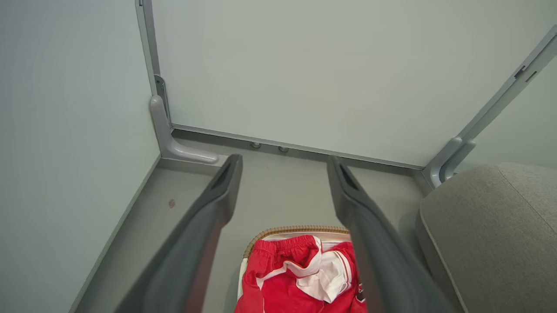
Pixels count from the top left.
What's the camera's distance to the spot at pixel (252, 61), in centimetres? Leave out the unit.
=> 54.0
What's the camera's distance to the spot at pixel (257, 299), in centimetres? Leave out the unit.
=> 30.2
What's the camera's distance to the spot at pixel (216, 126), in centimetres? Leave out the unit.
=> 68.4
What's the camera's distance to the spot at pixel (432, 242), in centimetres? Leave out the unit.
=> 52.3
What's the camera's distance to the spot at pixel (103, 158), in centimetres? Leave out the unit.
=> 35.3
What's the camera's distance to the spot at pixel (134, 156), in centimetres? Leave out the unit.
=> 45.0
